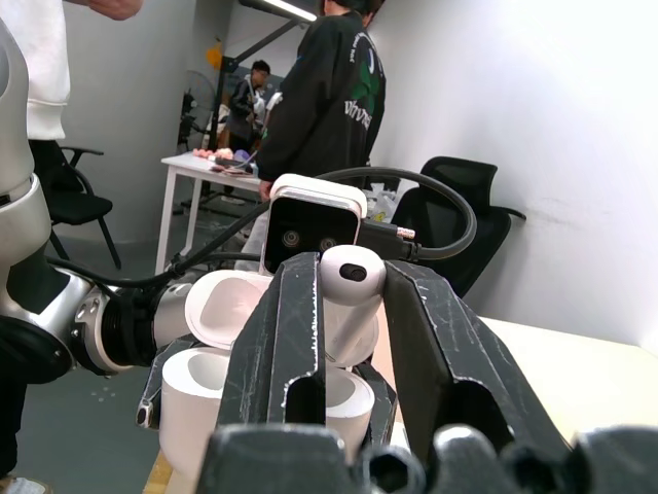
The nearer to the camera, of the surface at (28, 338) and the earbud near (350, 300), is the earbud near (350, 300).
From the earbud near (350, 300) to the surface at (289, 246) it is 0.090 m.
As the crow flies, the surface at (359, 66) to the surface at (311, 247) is 1.046 m.
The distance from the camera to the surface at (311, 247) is 0.186 m.
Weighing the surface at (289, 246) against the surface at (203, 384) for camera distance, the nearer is the surface at (203, 384).
